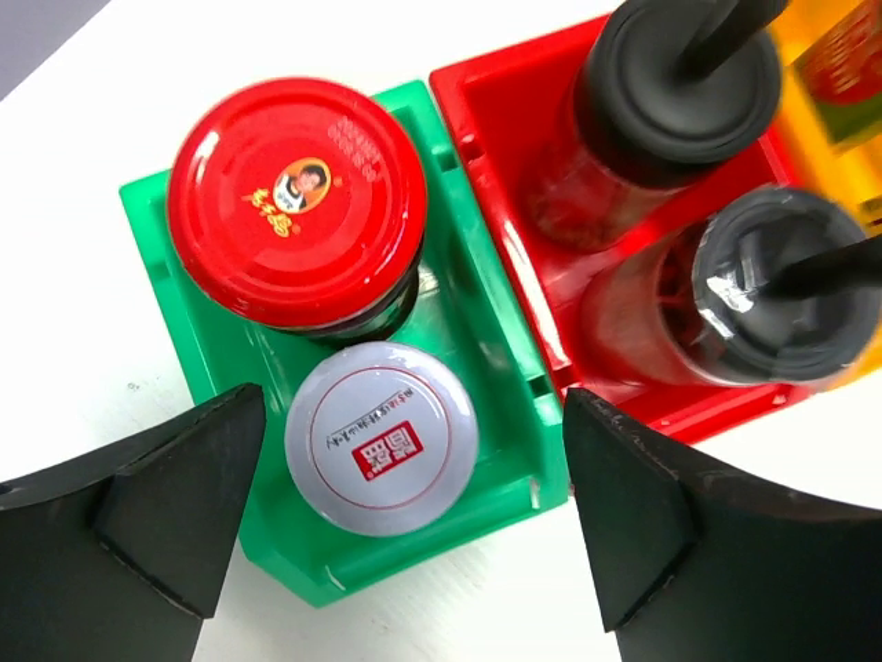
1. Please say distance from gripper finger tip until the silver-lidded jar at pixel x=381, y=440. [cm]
Looks like 2.3 cm.
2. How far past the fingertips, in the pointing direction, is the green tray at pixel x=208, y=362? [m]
About 0.032 m along the axis.
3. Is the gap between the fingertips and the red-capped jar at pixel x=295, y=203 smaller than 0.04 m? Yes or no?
no
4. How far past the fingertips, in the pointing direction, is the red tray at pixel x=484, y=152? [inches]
It's 3.8 in.
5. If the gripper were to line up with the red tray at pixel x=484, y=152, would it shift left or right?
Confirmed: right.
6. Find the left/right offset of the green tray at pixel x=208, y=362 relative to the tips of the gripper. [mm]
Best guess: 74 mm to the left.
